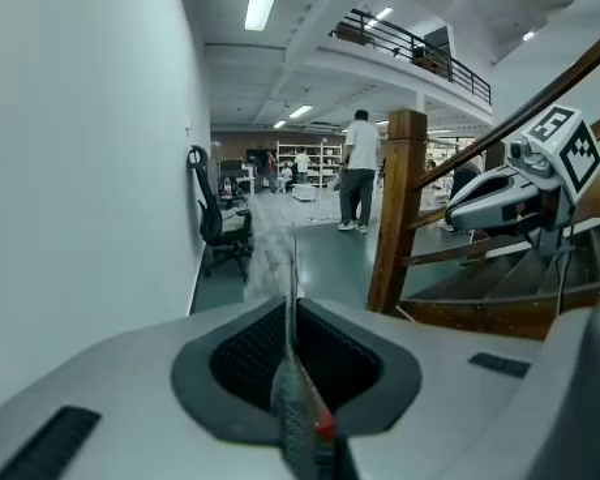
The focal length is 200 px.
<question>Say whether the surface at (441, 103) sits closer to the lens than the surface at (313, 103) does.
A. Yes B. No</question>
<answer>A. Yes</answer>
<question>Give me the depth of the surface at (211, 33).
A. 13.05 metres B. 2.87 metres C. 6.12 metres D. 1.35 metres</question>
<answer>D. 1.35 metres</answer>
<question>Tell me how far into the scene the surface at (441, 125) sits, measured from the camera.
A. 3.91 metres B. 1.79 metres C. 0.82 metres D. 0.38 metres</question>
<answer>A. 3.91 metres</answer>
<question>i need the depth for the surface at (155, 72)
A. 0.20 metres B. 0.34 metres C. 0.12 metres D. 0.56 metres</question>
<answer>D. 0.56 metres</answer>
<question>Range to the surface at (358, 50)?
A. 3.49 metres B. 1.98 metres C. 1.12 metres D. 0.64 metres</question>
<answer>B. 1.98 metres</answer>
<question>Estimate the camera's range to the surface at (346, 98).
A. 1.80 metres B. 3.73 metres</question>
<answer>B. 3.73 metres</answer>
